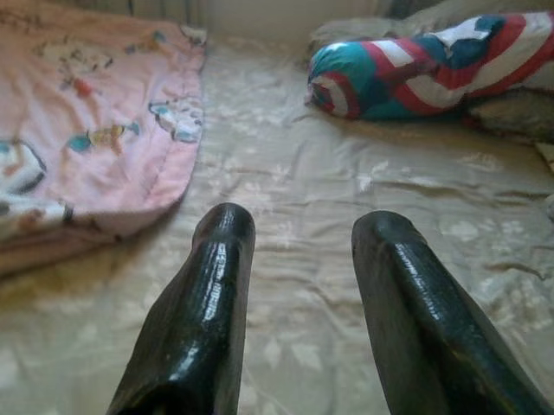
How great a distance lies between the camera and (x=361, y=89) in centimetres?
87.3

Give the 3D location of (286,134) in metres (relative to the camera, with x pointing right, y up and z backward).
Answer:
(0.017, 0.176, -0.836)

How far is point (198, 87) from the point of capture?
89.7 centimetres

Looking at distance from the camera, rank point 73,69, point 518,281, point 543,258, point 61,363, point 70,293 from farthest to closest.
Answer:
1. point 73,69
2. point 543,258
3. point 518,281
4. point 70,293
5. point 61,363

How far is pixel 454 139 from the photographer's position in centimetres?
95.4

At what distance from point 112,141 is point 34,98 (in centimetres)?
21.9

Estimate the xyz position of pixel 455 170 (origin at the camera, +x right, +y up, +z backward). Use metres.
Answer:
(0.429, 0.091, -0.840)

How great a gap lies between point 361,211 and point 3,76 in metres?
0.808

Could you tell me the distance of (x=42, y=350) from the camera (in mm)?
374

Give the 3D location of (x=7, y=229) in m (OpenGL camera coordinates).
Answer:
(-0.313, -0.025, -0.399)

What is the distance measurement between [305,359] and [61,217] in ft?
1.127

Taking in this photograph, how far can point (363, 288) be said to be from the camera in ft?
0.318

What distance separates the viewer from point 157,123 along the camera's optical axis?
0.735 metres

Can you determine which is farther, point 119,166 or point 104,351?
point 119,166

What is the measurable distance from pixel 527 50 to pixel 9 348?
1134 mm

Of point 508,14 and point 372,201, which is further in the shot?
point 508,14

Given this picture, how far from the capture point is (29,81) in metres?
0.752

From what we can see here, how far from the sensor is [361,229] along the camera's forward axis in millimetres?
97

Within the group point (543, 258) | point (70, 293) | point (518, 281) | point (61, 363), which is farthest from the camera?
point (543, 258)

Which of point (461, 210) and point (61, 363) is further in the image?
point (461, 210)

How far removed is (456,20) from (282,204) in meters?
0.828

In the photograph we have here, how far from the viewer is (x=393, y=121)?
0.973m

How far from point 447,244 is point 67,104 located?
80.5cm
